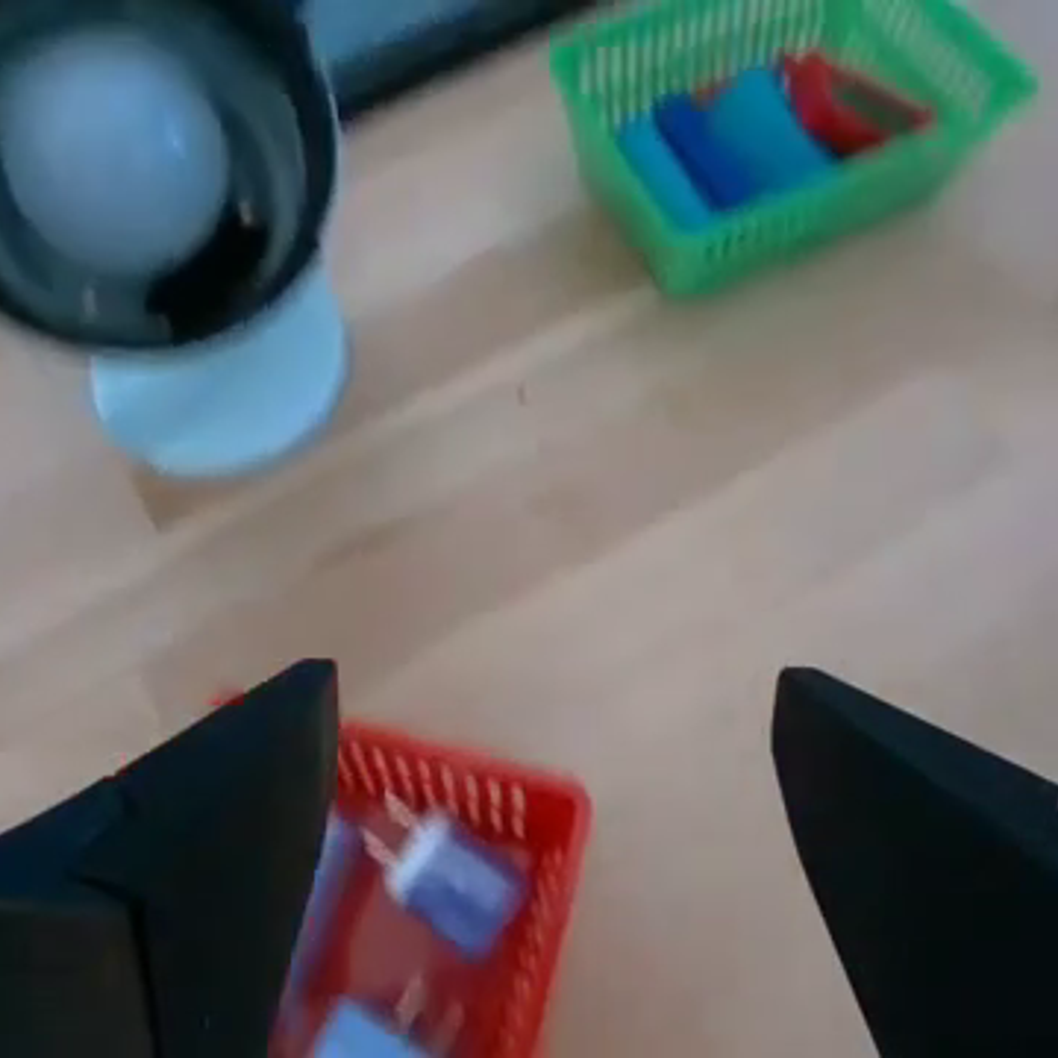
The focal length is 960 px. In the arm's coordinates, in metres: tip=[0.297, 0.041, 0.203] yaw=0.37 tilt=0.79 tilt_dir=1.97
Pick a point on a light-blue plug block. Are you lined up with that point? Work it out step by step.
Light-blue plug block: pixel (765, 136)
Where the gripper would land, going straight down: (524, 880)
Offset right in the image ≈ 0.102 m
Offset up in the image ≈ 0.271 m
Image right, in the arm's axes = (cos(yaw), sin(yaw)) = (cos(0.37), sin(0.37)) = (0.932, 0.362)
Image up, in the arm's axes = (-sin(yaw), cos(yaw)) = (-0.362, 0.932)
Move = offset right × image right + offset up × image up = 0.102 × (0.932, 0.362) + 0.271 × (-0.362, 0.932) = (-0.003, 0.289) m
Target = tip + move = (0.297, 0.041) + (-0.003, 0.289) = (0.294, 0.330) m
Length of the move = √((-0.003)² + 0.289²) = 0.289 m
Lined up (within 0.02 m)? 0.289 ≥ 0.02, so no
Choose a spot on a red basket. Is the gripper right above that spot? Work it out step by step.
Red basket: pixel (524, 806)
Where the gripper would land, going straight down: (524, 880)
Offset right in the image ≈ 0.001 m
Offset up in the image ≈ 0.018 m
Image right, in the arm's axes = (cos(yaw), sin(yaw)) = (cos(0.37), sin(0.37)) = (0.932, 0.362)
Image up, in the arm's axes = (-sin(yaw), cos(yaw)) = (-0.362, 0.932)
Move = offset right × image right + offset up × image up = 0.001 × (0.932, 0.362) + 0.018 × (-0.362, 0.932) = (-0.006, 0.017) m
Target = tip + move = (0.297, 0.041) + (-0.006, 0.017) = (0.291, 0.058) m
Length of the move = √((-0.006)² + 0.017²) = 0.018 m
Lined up (within 0.02 m)? 0.018 < 0.02, so yes
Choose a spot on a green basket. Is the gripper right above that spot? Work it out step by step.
Green basket: pixel (674, 45)
Where the gripper would land, going straight down: (524, 880)
Offset right in the image ≈ 0.071 m
Offset up in the image ≈ 0.323 m
Image right, in the arm's axes = (cos(yaw), sin(yaw)) = (cos(0.37), sin(0.37)) = (0.932, 0.362)
Image up, in the arm's axes = (-sin(yaw), cos(yaw)) = (-0.362, 0.932)
Move = offset right × image right + offset up × image up = 0.071 × (0.932, 0.362) + 0.323 × (-0.362, 0.932) = (-0.051, 0.327) m
Target = tip + move = (0.297, 0.041) + (-0.051, 0.327) = (0.246, 0.368) m
Length of the move = √((-0.051)² + 0.327²) = 0.331 m
Lined up (within 0.02 m)? 0.331 ≥ 0.02, so no
